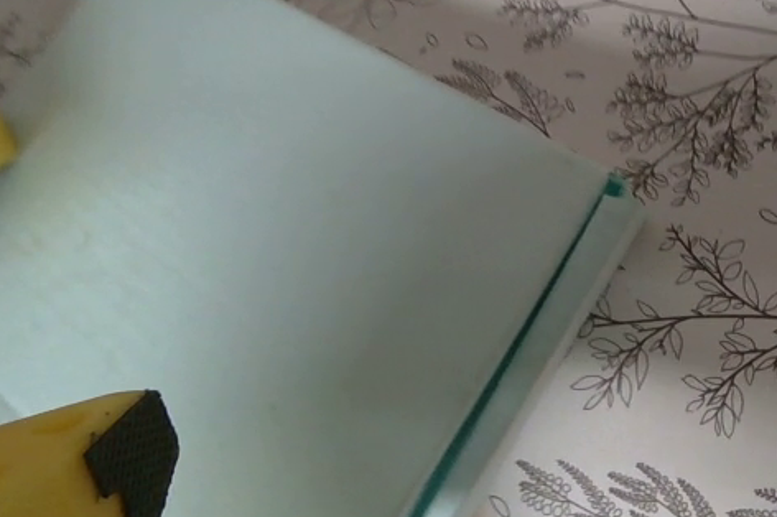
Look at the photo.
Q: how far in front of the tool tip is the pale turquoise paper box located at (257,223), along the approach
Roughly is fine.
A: 6 cm forward.
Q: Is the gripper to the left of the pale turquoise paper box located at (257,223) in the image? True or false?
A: false
